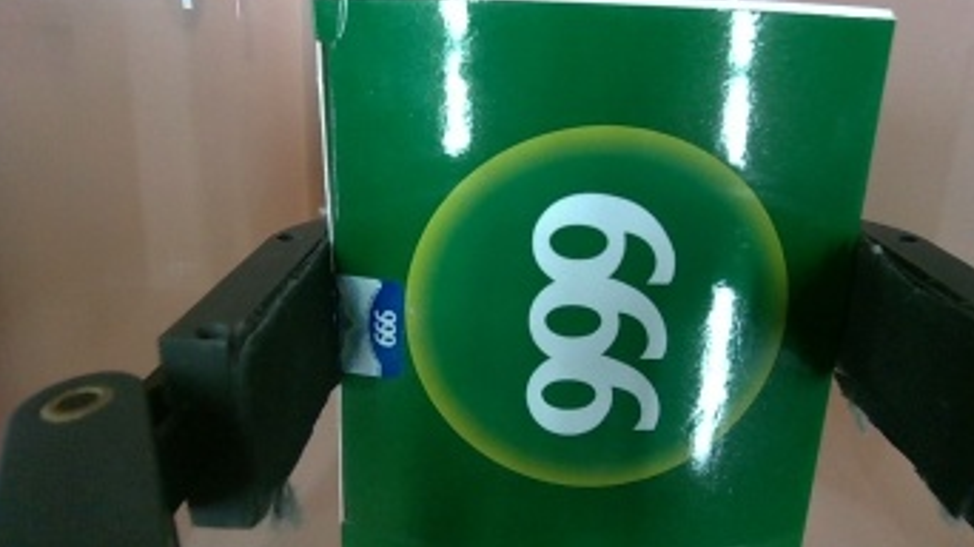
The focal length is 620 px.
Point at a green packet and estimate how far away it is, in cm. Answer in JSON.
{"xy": [599, 149], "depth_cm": 8.1}
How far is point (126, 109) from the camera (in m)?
0.187
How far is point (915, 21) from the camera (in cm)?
19.0
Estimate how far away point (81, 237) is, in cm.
19.7
